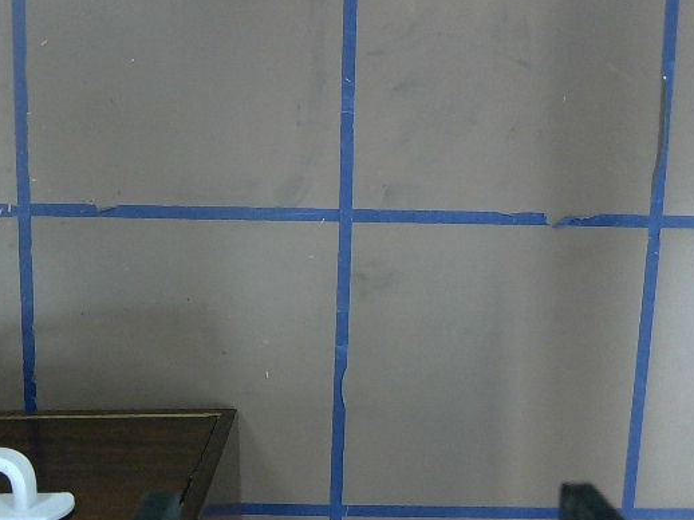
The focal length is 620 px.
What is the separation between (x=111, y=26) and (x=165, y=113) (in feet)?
0.24

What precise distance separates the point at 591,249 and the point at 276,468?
0.30m

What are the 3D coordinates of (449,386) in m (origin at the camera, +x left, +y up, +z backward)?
(-0.081, -0.100, -0.494)

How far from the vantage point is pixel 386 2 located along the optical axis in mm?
458

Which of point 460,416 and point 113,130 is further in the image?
point 460,416

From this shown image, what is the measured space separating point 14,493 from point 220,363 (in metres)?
0.18

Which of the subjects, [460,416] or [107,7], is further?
[460,416]

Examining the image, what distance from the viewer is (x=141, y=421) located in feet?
1.50

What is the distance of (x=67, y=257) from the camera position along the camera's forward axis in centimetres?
46.5

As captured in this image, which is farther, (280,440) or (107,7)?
(280,440)

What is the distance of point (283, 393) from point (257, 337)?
5.0cm

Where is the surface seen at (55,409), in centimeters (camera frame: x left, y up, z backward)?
(23.0, -11.8, -47.7)

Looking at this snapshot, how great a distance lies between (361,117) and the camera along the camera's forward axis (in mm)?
467

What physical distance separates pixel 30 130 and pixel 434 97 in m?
0.30

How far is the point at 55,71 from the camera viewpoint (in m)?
0.45

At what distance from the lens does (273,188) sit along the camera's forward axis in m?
0.47

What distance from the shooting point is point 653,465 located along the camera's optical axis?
20.13 inches

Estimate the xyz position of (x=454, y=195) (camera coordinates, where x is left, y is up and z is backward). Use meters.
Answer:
(-0.081, 0.049, -0.477)

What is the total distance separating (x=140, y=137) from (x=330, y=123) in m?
0.14

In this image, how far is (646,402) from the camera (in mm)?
505

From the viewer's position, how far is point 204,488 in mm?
350
